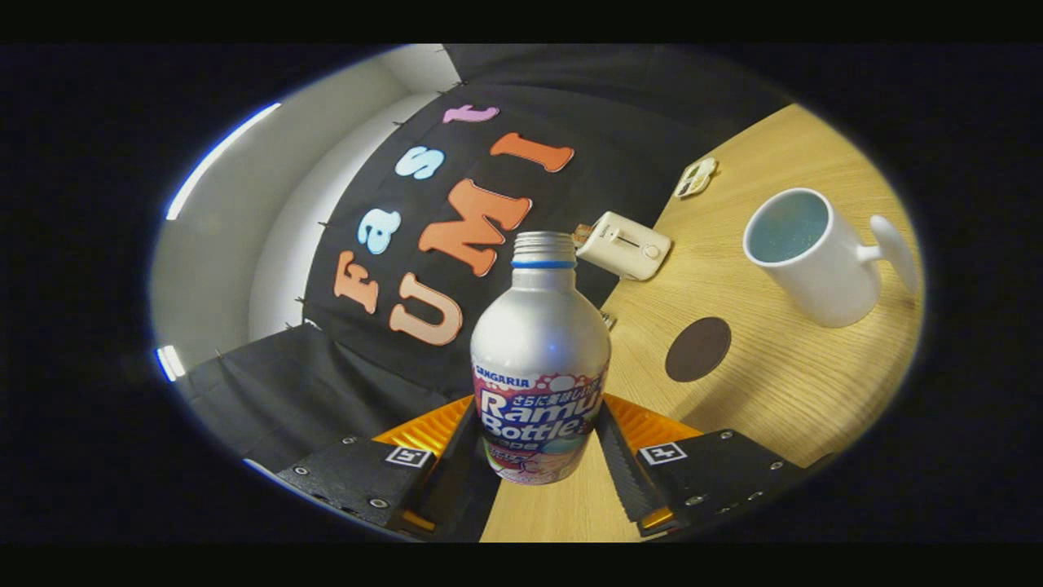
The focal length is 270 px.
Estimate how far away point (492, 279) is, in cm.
93.3
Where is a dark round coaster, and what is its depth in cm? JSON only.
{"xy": [701, 345], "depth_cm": 29.4}
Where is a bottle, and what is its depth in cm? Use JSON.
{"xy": [541, 349], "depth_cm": 10.1}
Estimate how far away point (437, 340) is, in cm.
103.2
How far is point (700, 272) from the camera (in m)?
0.365
